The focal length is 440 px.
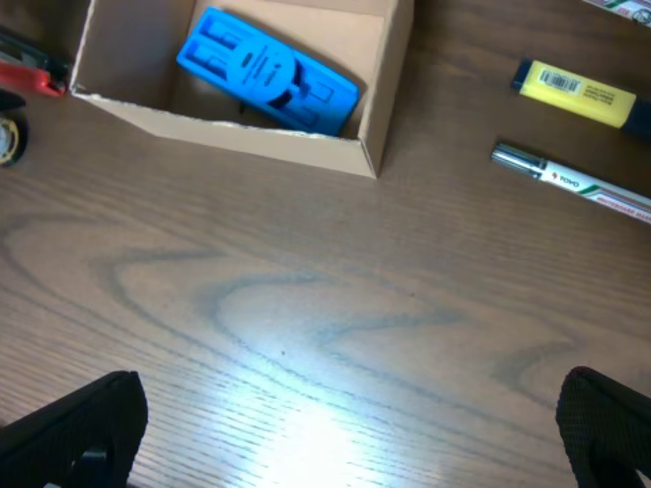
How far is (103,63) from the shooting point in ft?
0.972

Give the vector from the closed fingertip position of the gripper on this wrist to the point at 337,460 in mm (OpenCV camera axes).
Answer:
(4, 129, 237)

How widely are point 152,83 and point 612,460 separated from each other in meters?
0.373

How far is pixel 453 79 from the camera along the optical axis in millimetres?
334

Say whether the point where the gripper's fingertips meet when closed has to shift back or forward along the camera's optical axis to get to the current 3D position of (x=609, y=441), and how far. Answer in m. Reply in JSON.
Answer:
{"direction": "back", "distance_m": 0.022}

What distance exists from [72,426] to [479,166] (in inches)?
12.21

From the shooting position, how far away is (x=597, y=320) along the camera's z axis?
0.304 meters

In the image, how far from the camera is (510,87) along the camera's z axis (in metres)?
0.326

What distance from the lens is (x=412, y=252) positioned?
0.331 m

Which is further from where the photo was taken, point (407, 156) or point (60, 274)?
point (60, 274)

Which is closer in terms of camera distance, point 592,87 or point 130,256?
point 592,87

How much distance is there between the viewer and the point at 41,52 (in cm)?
38.7

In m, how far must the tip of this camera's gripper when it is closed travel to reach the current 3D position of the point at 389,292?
0.242

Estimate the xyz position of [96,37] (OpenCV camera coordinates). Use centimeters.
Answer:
(-14.6, -13.2, 28.6)

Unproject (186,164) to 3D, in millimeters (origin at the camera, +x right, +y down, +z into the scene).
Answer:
(-115, -66, 370)

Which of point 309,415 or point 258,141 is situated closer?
point 258,141

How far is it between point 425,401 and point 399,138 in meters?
0.200

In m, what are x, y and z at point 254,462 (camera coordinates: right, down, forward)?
(-0.055, 0.170, 0.343)

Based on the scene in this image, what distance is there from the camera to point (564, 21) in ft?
1.055

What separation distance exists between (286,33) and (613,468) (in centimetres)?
36.7

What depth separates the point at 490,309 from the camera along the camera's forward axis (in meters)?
0.318

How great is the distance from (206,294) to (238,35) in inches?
7.99

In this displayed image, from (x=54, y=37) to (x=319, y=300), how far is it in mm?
335

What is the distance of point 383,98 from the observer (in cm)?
28.6

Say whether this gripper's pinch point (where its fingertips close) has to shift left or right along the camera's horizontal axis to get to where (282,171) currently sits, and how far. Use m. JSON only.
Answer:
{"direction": "left", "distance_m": 0.038}
